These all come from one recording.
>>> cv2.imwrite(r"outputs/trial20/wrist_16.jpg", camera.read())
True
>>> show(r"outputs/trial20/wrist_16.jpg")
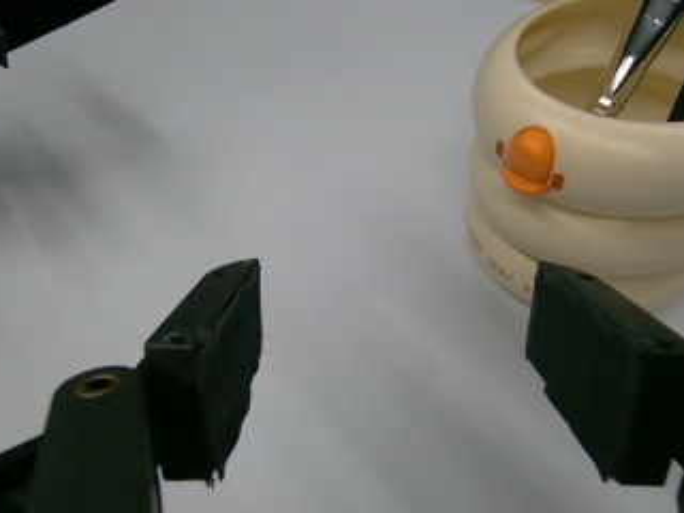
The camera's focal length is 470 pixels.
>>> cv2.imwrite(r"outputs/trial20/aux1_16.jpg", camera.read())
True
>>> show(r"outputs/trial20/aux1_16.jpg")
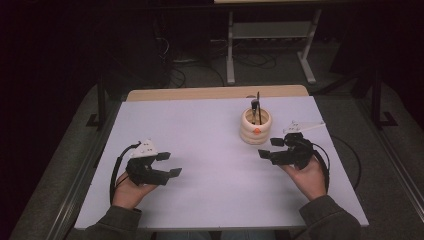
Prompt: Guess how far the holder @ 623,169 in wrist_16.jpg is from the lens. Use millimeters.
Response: 131 mm

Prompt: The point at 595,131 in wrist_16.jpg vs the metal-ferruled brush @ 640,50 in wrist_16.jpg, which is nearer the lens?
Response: The point at 595,131 in wrist_16.jpg

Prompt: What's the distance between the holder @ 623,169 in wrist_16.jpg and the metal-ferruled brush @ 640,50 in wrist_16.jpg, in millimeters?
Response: 65 mm

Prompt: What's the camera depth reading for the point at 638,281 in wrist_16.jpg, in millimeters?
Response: 169 mm

